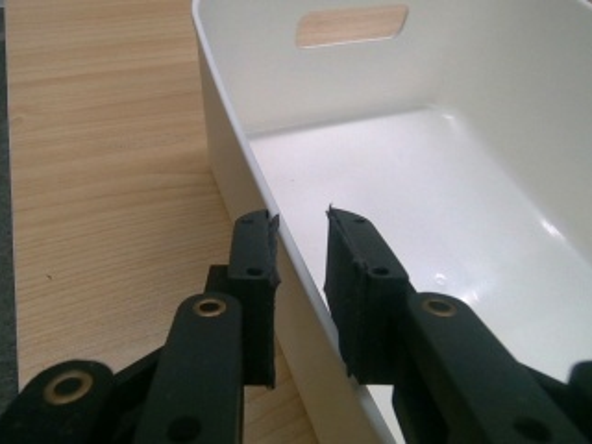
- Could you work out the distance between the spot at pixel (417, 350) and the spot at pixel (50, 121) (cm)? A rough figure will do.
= 26
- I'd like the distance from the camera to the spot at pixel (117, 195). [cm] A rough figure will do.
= 21
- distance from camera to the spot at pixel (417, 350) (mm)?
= 67
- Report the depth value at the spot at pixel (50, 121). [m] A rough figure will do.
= 0.24
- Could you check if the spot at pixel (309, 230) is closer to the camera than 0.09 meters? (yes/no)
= no
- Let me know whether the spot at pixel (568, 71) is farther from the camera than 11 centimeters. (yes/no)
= yes
